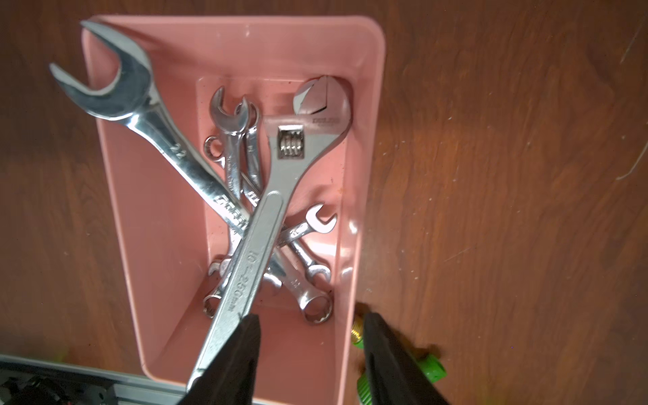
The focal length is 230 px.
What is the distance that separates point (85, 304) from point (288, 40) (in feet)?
1.187

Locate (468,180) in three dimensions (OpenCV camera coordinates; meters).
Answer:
(0.130, -0.016, 0.193)

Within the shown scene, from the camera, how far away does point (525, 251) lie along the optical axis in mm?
204

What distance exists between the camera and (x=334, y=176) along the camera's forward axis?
0.659ft

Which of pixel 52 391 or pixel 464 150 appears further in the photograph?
pixel 52 391

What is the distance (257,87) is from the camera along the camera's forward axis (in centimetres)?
18.8

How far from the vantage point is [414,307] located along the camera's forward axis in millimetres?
229

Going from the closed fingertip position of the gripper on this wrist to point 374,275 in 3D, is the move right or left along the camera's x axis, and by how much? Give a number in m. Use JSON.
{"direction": "right", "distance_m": 0.057}

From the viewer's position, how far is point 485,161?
0.189 m

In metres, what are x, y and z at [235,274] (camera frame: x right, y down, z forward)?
(-0.051, 0.045, 0.145)

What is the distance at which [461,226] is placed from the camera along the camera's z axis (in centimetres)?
20.4

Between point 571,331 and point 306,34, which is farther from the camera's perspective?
point 571,331

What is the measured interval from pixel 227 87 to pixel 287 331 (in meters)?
0.212

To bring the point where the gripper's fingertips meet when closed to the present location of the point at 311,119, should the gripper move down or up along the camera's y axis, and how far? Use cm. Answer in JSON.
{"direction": "up", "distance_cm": 10.3}

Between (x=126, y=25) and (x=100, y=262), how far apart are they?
0.250 metres

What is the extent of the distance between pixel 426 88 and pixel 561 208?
0.495ft

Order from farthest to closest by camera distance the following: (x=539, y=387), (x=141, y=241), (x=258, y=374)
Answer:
(x=539, y=387) → (x=258, y=374) → (x=141, y=241)

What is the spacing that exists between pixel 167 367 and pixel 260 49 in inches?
9.12

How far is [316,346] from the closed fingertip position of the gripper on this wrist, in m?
0.130

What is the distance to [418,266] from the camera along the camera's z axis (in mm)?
217

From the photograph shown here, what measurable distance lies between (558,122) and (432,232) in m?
0.122

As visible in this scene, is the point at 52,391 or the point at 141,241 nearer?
the point at 141,241

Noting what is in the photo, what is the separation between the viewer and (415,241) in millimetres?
211

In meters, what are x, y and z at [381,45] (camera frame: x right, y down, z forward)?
(0.029, -0.063, 0.099)

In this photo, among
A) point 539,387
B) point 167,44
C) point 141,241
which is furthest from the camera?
point 539,387

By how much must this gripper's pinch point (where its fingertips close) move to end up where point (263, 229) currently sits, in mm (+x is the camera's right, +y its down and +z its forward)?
(-36, -32, 56)

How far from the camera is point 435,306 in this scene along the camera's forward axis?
22.6 centimetres
